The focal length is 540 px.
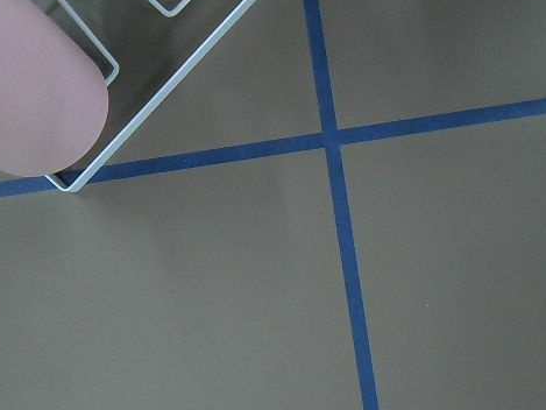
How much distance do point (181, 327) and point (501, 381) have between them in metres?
0.208

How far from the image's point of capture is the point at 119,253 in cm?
35.0

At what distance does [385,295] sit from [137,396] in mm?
173

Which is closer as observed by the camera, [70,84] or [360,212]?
[70,84]

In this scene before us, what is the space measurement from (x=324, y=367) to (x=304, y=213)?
0.326ft

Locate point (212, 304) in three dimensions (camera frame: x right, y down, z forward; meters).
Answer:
(-0.039, 0.064, 0.347)

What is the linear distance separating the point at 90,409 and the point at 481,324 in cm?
25.8

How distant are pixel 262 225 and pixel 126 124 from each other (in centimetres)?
10.9

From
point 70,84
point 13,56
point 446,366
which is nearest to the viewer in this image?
point 13,56

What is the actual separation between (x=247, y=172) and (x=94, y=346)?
15.0 cm

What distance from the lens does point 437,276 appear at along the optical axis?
0.342 metres

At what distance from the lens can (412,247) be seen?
1.126 feet

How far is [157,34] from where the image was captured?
35.3cm

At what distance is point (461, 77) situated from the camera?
0.345 m

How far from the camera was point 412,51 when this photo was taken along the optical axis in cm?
34.7

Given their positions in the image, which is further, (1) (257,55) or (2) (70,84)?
(1) (257,55)

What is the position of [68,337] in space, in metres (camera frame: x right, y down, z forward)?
(-0.133, 0.086, 0.350)

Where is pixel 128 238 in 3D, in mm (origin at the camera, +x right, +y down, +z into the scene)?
(-93, 22, 350)

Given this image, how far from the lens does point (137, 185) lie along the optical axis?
351 millimetres

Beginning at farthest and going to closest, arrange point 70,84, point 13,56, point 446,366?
point 446,366, point 70,84, point 13,56

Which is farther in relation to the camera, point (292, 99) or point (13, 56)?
point (292, 99)

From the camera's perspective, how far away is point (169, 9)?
13.87 inches

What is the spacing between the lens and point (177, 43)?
352mm
